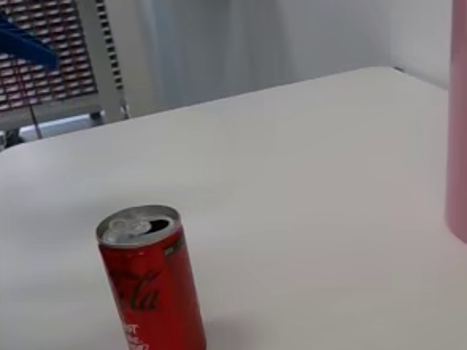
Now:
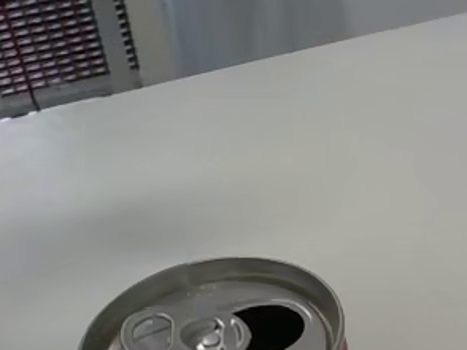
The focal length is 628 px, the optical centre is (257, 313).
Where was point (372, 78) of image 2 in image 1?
[281, 119]
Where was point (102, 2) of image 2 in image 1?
[93, 32]
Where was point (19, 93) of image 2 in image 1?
[14, 109]
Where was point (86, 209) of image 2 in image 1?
[86, 201]
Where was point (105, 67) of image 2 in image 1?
[94, 87]
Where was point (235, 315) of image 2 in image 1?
[147, 221]
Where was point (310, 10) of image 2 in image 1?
[266, 52]
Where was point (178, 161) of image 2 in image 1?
[146, 173]
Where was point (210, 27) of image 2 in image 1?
[188, 58]
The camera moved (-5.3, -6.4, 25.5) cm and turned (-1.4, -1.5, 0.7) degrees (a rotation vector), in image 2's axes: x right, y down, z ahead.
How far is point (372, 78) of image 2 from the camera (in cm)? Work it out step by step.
Same point in image 1: (281, 119)
Lens distortion: small
With the camera's turn undone = (281, 119) rotated by (1.4, 1.5, -0.7) degrees = (295, 101)
Shift in x = 295 - 372 = -77 px
Pixels from centre = 295 - 257 = 38 px
Depth = (focal length × move right - pixels from centre × move ahead) / shift = (628 × (-5.3) - 38 × 25.5) / (-77) = (-3328.4 - 969) / (-77) = -4297.4 / (-77) = 55.8 cm
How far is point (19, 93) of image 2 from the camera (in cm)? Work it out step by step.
Same point in image 1: (14, 109)
Lens distortion: small
With the camera's turn undone = (14, 109) rotated by (1.4, 1.5, -0.7) degrees = (28, 97)
Shift in x = 28 - 19 = 9 px, too small to triangulate
Depth ≈ 309.9 cm
